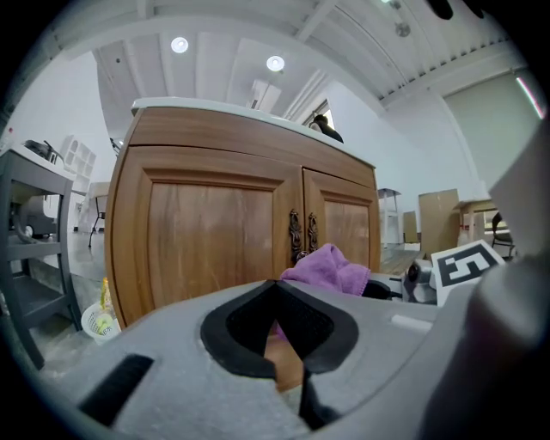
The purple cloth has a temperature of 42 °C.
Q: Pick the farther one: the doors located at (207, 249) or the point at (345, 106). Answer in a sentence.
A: The point at (345, 106), it's more distant.
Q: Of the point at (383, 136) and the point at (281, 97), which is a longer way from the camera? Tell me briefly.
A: Farther: the point at (281, 97)
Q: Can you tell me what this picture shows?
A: A wide-angle view past a gripper shows a brown wooden cabinet with two doors and a purple cloth in front of it, inside a bright white room.
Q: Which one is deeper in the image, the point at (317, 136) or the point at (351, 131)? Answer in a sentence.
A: The point at (351, 131) is the more distant one.
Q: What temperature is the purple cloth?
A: 42 °C
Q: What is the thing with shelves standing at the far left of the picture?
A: A dark grey shelved cart or rack
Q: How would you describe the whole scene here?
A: A brown wooden cabinet with a pale top and ornate dark handles stands in the middle of a large white room with ceiling lights. A purple cloth is in front of its doors, and a grey gripper fills the bottom of the view. A dark shelved unit stands on the left, and cardboard and some furniture can be seen on the right.
